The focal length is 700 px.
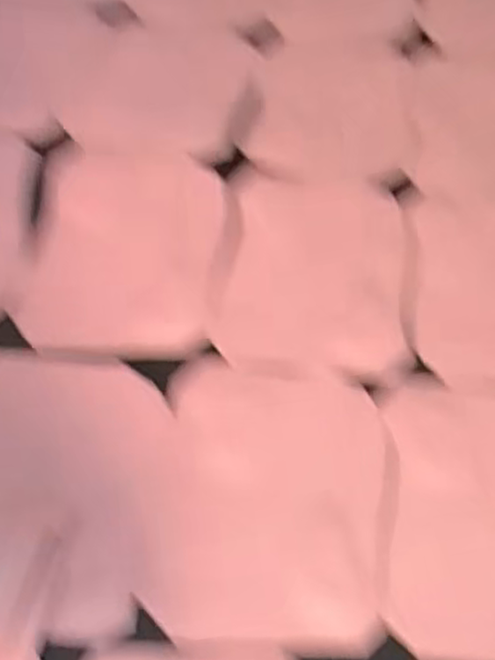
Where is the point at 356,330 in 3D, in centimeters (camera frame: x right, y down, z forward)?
(10.3, 0.3, 66.2)

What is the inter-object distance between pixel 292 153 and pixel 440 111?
19.1cm

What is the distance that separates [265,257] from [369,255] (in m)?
0.104

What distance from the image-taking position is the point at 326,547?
20.29 inches

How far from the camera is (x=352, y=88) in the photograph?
35.62 inches

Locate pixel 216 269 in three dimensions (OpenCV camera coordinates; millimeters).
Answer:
(-29, -54, 704)

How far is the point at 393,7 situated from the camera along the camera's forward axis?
100.7 centimetres

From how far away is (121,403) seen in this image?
600mm

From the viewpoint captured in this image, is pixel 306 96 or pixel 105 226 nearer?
pixel 105 226

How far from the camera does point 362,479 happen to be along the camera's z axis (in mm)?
562

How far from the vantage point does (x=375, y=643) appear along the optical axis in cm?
46.3

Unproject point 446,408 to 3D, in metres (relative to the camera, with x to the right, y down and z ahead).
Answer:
(0.179, 0.070, 0.616)

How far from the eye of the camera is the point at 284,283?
27.34 inches

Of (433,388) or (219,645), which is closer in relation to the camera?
(219,645)

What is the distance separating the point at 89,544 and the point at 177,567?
0.216 feet

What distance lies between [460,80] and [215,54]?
12.06 inches

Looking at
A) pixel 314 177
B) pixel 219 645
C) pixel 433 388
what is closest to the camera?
pixel 219 645

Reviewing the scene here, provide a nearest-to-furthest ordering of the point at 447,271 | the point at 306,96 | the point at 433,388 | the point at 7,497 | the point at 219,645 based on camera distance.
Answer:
the point at 219,645, the point at 7,497, the point at 433,388, the point at 447,271, the point at 306,96

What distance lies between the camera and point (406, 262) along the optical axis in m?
0.718

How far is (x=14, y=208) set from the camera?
0.775 m

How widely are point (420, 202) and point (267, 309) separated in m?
0.222

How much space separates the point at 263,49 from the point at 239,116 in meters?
0.145
